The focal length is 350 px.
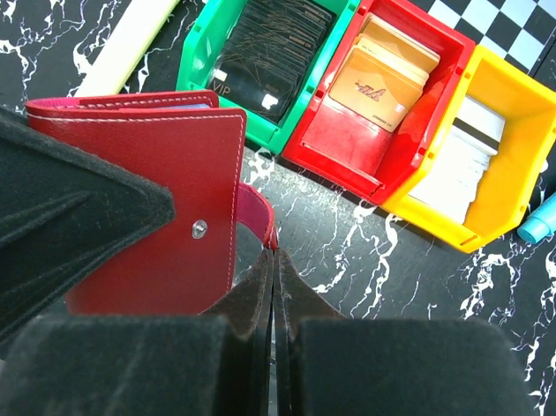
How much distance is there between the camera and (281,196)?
392 mm

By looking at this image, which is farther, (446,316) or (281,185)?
(446,316)

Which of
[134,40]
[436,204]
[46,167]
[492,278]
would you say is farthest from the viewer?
[492,278]

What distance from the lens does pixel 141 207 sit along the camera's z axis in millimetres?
120

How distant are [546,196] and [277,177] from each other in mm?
345

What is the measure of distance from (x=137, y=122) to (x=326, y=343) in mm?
105

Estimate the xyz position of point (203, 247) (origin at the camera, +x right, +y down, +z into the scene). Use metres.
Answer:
(-0.034, 0.018, 0.158)

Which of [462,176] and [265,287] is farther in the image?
[462,176]

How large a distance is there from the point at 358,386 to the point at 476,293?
1.535 ft

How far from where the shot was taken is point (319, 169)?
361 mm

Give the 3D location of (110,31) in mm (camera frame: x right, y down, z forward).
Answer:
(-179, -189, 369)

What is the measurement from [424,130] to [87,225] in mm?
312

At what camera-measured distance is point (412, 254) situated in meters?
0.412

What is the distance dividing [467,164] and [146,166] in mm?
388

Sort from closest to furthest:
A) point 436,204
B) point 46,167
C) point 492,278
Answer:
point 46,167, point 436,204, point 492,278

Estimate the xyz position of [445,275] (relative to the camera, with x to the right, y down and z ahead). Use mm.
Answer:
(203, 82, 417)

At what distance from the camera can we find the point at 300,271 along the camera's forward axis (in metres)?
0.394

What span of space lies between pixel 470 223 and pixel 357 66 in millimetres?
219

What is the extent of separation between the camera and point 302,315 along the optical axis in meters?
0.079

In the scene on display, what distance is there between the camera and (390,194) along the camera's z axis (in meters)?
0.358

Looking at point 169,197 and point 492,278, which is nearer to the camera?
point 169,197

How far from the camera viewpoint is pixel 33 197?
0.093 metres

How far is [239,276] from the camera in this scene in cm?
38.6
